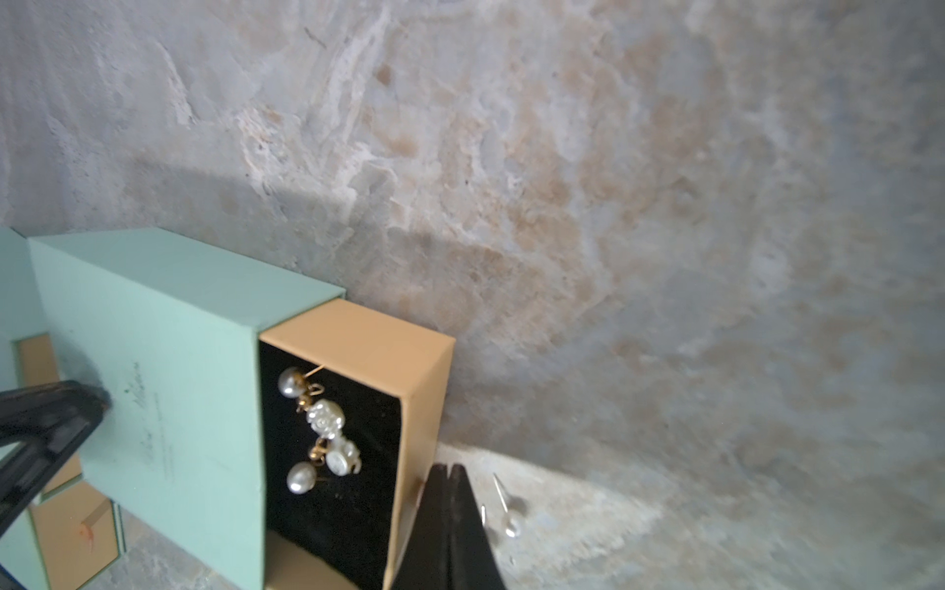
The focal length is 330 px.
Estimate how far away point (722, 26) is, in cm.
6.5
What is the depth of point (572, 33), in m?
0.073
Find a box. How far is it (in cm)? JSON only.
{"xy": [182, 324], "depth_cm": 8.9}
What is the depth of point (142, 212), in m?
0.135
